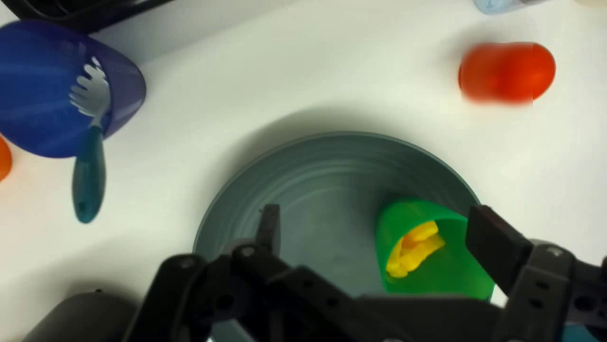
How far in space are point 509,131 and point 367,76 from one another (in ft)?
0.426

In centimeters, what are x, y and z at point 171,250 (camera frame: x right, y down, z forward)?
(-12.2, 7.1, 31.8)

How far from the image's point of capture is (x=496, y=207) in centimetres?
31.3

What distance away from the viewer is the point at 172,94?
0.278 metres

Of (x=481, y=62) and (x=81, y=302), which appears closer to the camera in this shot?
(x=481, y=62)

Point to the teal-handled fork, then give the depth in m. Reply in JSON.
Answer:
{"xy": [91, 152], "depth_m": 0.182}

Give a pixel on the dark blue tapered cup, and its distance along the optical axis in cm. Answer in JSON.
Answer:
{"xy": [52, 90], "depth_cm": 24.7}

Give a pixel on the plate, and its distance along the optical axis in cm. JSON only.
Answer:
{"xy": [327, 189], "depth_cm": 30.2}

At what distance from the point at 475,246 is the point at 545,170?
206 millimetres

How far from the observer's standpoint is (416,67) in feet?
0.906

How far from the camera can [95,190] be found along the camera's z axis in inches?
6.38

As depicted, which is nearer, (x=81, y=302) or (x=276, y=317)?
(x=276, y=317)

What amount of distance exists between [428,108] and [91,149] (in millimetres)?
240

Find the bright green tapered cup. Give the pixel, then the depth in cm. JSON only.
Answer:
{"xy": [451, 265], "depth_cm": 27.0}

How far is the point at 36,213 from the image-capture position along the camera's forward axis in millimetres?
306

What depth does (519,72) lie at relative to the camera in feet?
0.730

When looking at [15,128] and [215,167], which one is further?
[215,167]

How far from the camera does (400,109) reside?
285mm

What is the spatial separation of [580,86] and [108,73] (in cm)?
34.6

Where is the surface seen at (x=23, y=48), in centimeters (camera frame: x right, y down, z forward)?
(-17.0, -7.5, 21.0)

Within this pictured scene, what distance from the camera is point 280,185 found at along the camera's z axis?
0.291 metres
